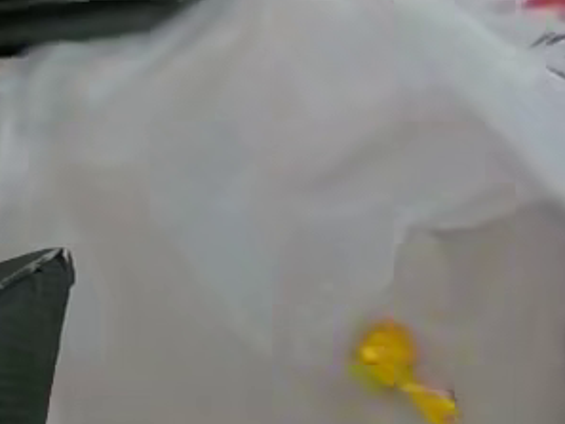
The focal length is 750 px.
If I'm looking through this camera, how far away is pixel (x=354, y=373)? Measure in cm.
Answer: 28.4 cm.
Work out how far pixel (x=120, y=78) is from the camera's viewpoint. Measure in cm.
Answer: 18.9 cm.
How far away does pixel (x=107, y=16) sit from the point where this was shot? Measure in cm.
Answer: 17.5 cm.
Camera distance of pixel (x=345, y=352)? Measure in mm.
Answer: 285 mm.
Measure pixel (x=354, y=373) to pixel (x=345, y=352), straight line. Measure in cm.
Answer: 0.9 cm.
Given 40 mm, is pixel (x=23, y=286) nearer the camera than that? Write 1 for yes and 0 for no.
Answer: 0
